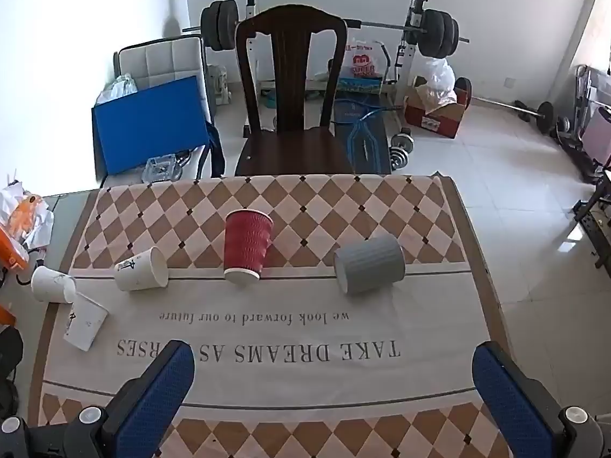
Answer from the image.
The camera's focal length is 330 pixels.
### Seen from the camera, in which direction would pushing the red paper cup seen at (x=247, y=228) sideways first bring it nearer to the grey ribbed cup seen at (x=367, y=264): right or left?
right

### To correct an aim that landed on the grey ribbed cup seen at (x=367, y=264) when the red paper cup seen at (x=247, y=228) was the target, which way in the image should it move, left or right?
left

